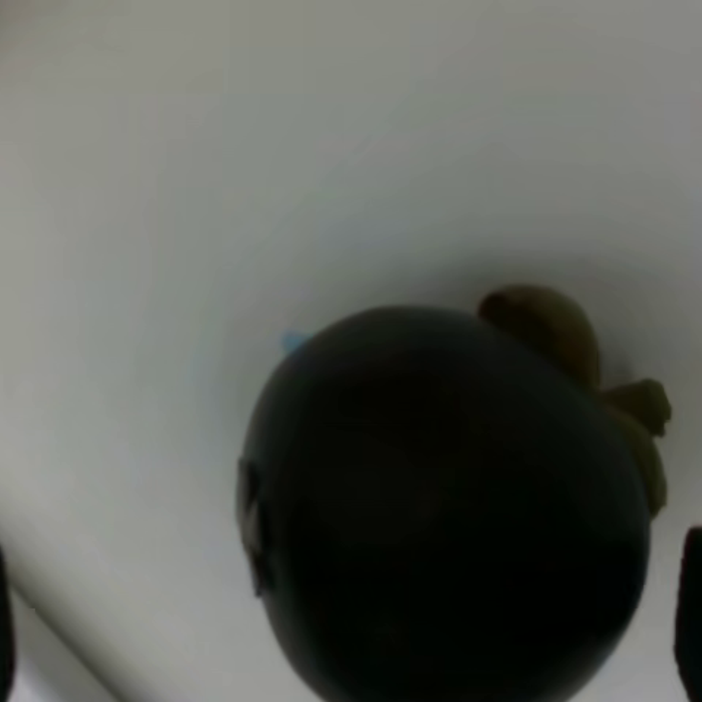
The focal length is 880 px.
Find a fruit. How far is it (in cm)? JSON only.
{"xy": [448, 543], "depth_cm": 11.1}
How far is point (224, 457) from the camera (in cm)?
17.4
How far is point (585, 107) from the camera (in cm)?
15.2
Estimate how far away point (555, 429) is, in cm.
11.6
